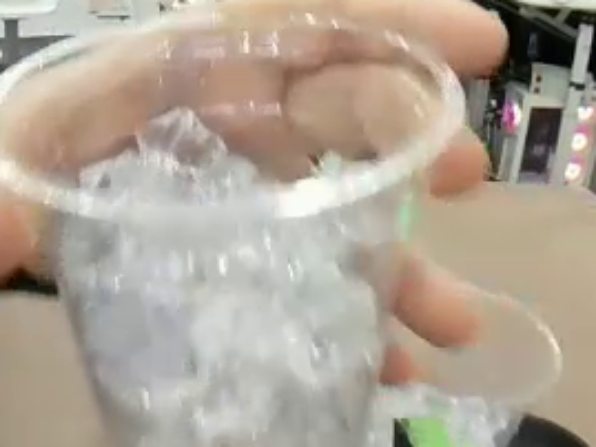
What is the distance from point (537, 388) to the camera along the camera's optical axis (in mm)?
327

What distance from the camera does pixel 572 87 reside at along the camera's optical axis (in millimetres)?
2432

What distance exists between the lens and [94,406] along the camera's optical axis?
494mm

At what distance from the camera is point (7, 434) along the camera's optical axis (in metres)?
0.459

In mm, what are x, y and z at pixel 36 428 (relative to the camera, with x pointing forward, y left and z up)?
(467, 159, -128)

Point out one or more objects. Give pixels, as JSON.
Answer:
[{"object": "held cup", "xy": [224, 337]}]

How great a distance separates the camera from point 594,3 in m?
2.215

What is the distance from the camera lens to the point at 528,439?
0.502 meters

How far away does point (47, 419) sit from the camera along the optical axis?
0.476 m

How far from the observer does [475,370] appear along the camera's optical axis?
1.191ft
